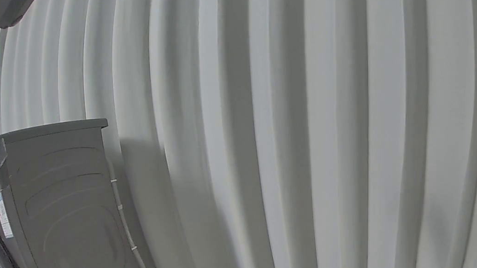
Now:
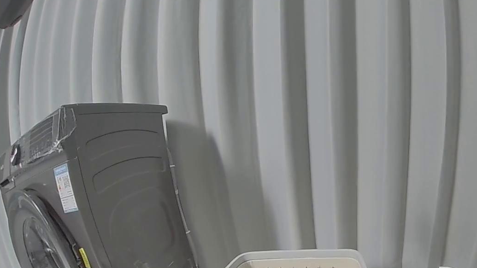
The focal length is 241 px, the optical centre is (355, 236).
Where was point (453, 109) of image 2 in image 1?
[419, 101]
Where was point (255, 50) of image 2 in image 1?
[198, 51]
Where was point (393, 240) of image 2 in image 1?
[355, 253]
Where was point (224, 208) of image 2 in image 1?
[175, 220]
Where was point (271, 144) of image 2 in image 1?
[215, 151]
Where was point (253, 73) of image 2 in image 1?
[196, 76]
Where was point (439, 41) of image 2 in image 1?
[399, 22]
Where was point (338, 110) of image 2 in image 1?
[281, 110]
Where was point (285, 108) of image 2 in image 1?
[223, 112]
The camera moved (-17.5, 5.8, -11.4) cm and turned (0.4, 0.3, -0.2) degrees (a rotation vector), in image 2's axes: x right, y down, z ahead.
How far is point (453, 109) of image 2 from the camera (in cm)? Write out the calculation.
In image 1: (419, 101)
Lens distortion: too large to triangulate
Depth: about 85.3 cm
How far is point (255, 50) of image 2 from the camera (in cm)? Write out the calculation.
In image 1: (198, 51)
Lens distortion: too large to triangulate
Depth: about 74.1 cm
